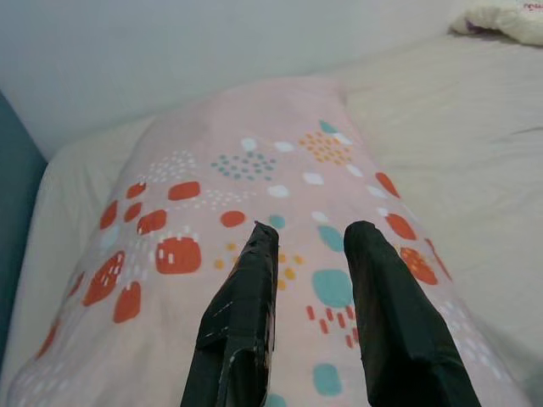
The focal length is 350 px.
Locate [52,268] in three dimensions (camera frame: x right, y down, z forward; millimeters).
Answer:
(-327, 95, 512)

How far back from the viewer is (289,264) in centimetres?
24.3

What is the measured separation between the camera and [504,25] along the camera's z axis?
0.971 meters

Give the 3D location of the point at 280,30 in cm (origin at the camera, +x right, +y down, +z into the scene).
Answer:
(1.9, -45.8, 91.1)

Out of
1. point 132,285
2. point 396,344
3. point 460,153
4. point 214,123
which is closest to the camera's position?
point 396,344

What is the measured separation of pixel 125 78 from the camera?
2.735 feet

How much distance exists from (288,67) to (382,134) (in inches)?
16.59

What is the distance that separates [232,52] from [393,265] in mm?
918

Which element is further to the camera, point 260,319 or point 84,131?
point 84,131

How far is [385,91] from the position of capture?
2.703ft

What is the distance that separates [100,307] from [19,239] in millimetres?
477

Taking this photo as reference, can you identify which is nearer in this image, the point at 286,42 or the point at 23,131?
the point at 23,131

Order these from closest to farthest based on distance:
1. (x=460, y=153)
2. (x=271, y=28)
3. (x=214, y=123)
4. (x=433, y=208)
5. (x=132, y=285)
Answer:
(x=132, y=285) → (x=214, y=123) → (x=433, y=208) → (x=460, y=153) → (x=271, y=28)

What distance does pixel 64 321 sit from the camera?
0.808 feet

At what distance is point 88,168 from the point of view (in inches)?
28.82

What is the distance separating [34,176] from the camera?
745mm

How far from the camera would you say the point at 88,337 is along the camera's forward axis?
22.0 cm

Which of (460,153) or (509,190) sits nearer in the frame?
(509,190)

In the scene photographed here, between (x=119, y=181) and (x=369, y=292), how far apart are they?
14.46 inches

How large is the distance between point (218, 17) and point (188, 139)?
58.7cm

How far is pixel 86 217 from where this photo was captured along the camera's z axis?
601mm

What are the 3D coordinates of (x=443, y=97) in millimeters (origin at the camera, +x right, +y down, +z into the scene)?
(382, -241, 776)

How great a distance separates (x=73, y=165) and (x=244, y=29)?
20.67 inches
